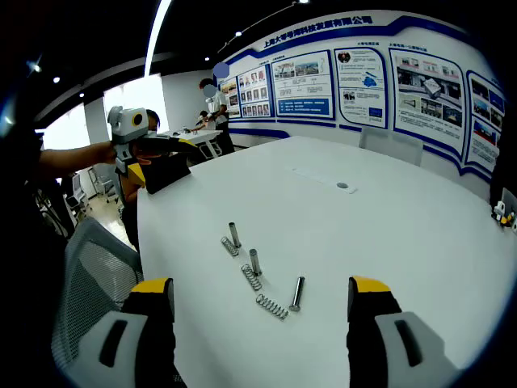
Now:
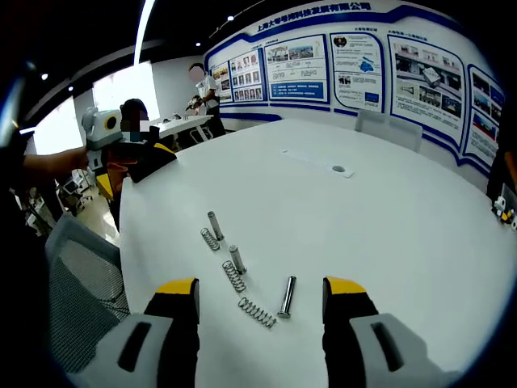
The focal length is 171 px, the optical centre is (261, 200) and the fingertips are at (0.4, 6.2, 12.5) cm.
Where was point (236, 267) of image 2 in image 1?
[253, 269]
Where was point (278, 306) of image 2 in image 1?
[289, 301]
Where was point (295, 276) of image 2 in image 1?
[303, 277]
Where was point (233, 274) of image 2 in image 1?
[250, 275]
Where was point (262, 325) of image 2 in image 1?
[276, 317]
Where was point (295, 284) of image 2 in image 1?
[303, 283]
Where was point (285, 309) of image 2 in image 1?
[295, 303]
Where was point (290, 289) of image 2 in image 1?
[299, 287]
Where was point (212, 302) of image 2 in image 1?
[232, 299]
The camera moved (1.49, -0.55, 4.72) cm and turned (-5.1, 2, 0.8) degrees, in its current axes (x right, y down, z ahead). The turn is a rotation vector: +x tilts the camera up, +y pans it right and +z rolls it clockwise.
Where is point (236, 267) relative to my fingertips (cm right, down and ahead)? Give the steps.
Match in image 1: (253, 269)
Lens distortion: too large to triangulate
Depth by eye ≈ 22.8 cm
Right of the camera ≈ -3.6 cm
Down from the camera ≈ 9.5 cm
Offset = (right, down, depth) - fingertips = (-3.6, 9.5, 22.8) - (0.4, 6.2, 12.5) = (-4.0, 3.3, 10.3) cm
Between the fingers? no
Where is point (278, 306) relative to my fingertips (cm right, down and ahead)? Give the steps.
Match in image 1: (289, 301)
Lens distortion: significant, but it mostly cancels in the depth
Corrected for the turn = (289, 301) rotated by (5.1, -2, -0.8) degrees = (283, 281)
Disparity in y = 281 - 306 = -25 px
Pixels from centre = 281 - 200 = 81 px
Depth = (focal length × move down - pixels from centre × move ahead) / disparity = (171 × (-0.55) - 81 × 4.72) / (-25) = (-94.05 - 382.32) / (-25) = -476.37 / (-25) = 19.1 cm
Right of the camera ≈ 2.2 cm
Down from the camera ≈ 13.9 cm
Offset = (right, down, depth) - fingertips = (2.2, 13.9, 19.1) - (0.4, 6.2, 12.5) = (1.8, 7.7, 6.6) cm
Between the fingers? no
